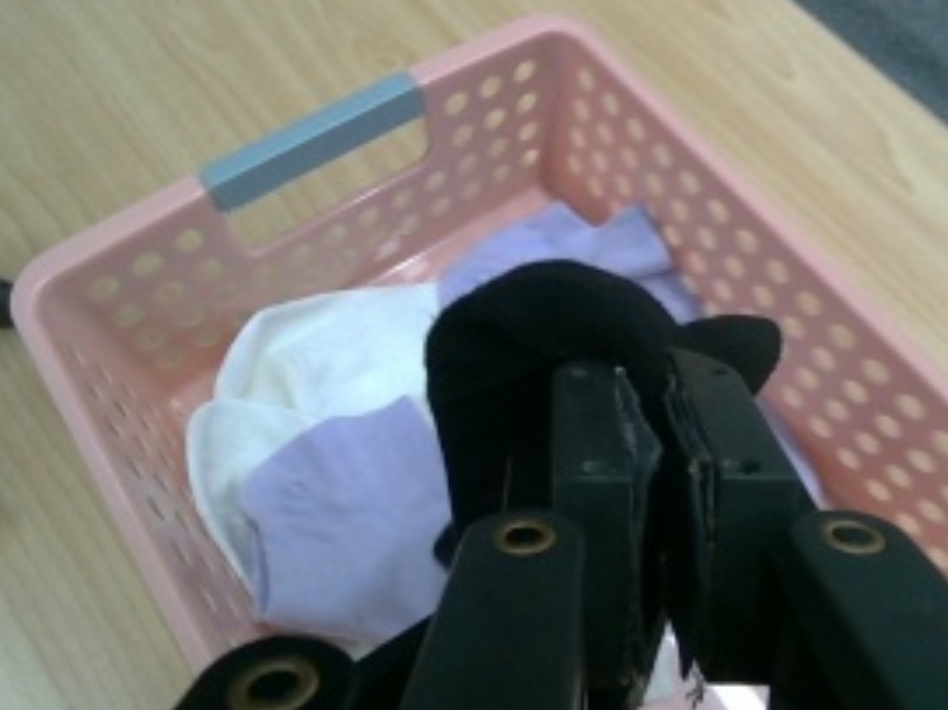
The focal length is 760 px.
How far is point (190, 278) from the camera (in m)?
0.263
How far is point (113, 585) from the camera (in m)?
0.268
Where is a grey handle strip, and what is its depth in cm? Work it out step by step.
Pixel: (313, 141)
Endpoints: (211, 192), (417, 89)
Size in the image = √((417 − 211)² + (192 − 89)²) = 230 px
Real size ≈ 7.8 cm
Distance from the camera = focal length × real size ÷ size in the image = 760 × 7.8 ÷ 230 = 25.8 cm
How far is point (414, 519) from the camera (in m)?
0.265
